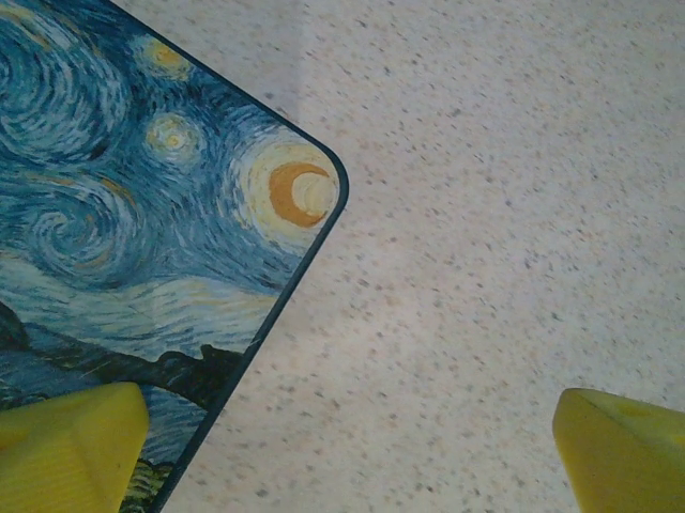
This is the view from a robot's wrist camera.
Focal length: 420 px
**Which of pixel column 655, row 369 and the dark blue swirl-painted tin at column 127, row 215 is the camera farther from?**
Pixel column 655, row 369

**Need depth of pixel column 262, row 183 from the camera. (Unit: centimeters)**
~11.7 centimeters

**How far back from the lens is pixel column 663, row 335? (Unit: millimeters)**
~248 millimeters

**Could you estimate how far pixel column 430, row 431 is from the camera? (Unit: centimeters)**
~19.1 centimeters

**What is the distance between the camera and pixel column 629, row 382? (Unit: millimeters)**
~232 millimeters

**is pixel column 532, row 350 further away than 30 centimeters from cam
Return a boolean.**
False

